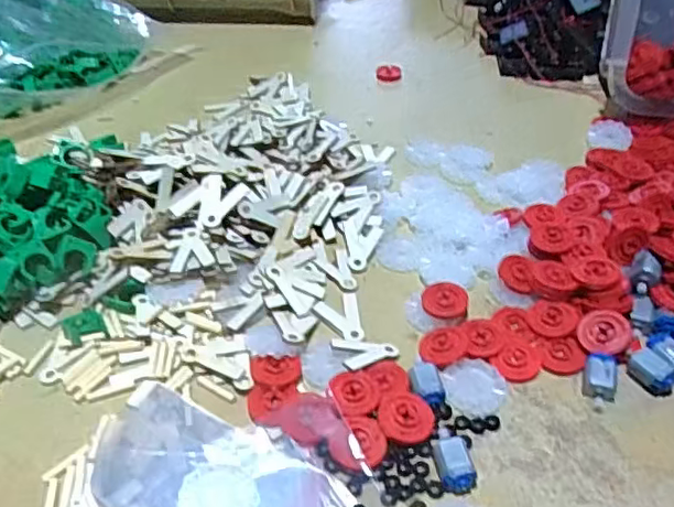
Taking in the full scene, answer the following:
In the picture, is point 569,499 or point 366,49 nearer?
point 569,499

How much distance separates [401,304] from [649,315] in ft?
0.55

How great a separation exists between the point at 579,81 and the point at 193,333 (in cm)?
51.2

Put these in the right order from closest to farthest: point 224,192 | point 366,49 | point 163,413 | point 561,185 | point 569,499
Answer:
point 569,499 → point 163,413 → point 224,192 → point 561,185 → point 366,49

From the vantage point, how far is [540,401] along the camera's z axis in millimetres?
408

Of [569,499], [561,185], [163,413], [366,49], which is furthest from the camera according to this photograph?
[366,49]

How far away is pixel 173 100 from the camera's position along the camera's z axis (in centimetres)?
68.9

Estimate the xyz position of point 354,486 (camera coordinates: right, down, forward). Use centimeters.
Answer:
(0.9, 12.9, 36.1)

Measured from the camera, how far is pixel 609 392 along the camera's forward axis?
401 mm

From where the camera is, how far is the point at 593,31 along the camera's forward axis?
2.475 ft

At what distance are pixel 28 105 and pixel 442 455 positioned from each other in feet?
1.80

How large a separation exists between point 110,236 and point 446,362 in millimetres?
261

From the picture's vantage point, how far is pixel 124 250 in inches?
18.90

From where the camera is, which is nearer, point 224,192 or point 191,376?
point 191,376

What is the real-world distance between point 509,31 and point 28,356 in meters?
0.61

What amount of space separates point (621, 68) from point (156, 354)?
48.7 centimetres

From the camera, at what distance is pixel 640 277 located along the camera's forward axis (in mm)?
454

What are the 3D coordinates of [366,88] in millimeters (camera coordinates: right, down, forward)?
(32, -179, 711)

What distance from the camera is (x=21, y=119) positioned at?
25.96 inches

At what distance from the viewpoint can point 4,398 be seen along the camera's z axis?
410mm

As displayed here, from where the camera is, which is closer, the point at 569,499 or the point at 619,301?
the point at 569,499

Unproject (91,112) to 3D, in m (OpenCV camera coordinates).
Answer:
(-0.251, -0.144, 0.670)

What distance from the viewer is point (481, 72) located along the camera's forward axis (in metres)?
0.73
